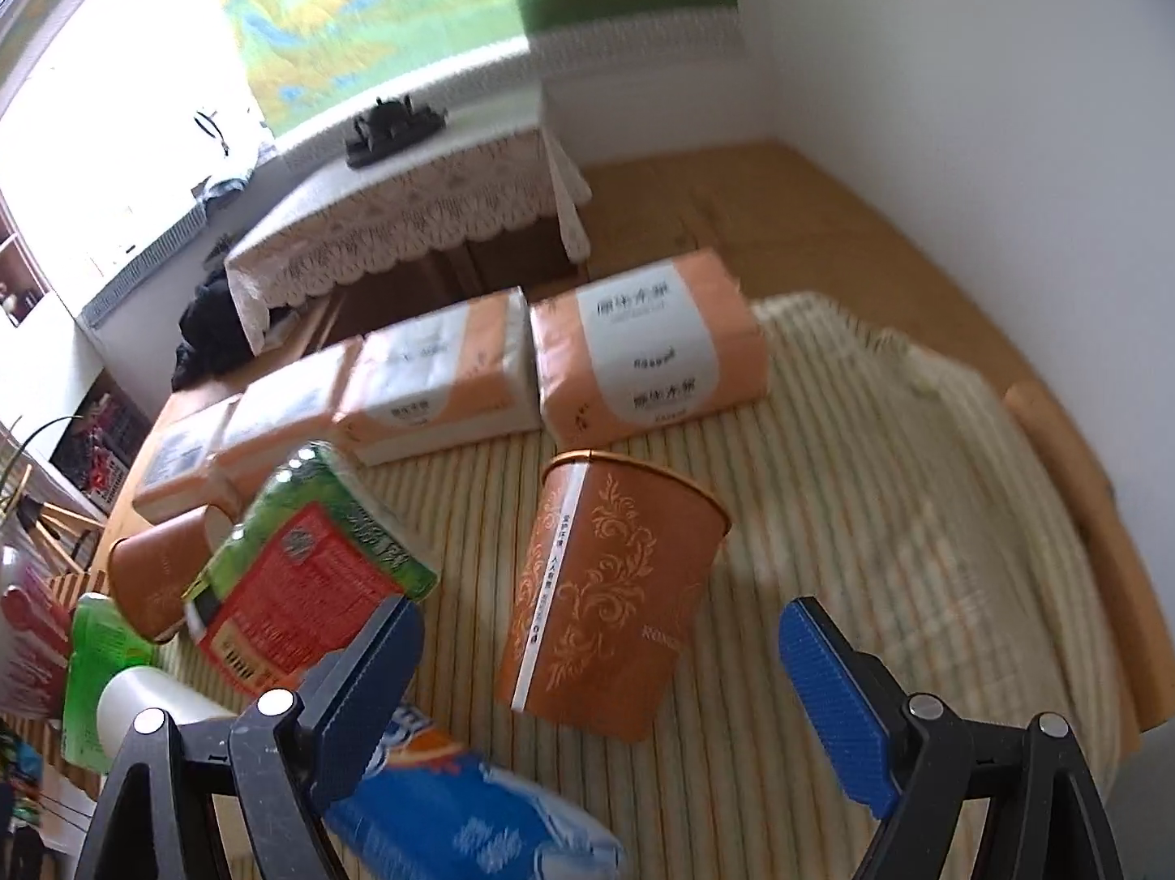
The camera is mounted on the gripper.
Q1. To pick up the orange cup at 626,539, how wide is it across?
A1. 0.058 m.

